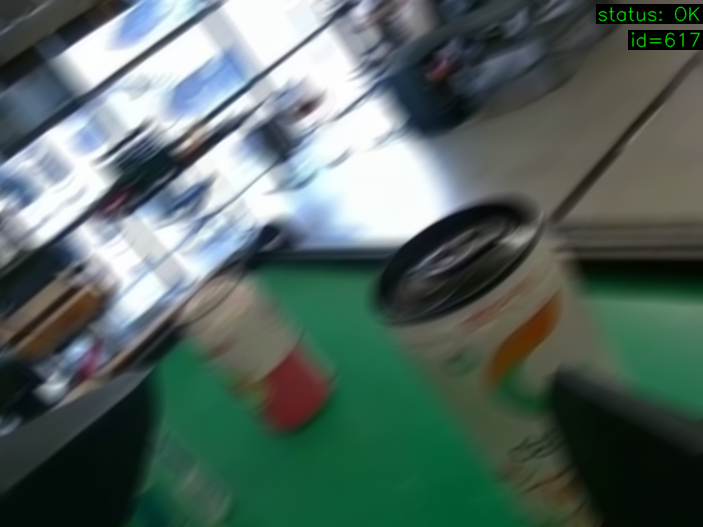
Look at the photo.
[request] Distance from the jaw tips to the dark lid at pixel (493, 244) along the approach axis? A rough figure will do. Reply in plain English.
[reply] The along-axis distance from the fingertips to the dark lid at pixel (493, 244) works out to 0.06 m.
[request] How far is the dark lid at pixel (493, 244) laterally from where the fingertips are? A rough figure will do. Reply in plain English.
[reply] Centering the tool tip on the dark lid at pixel (493, 244) calls for a sideways translation of 0.04 m to the right.
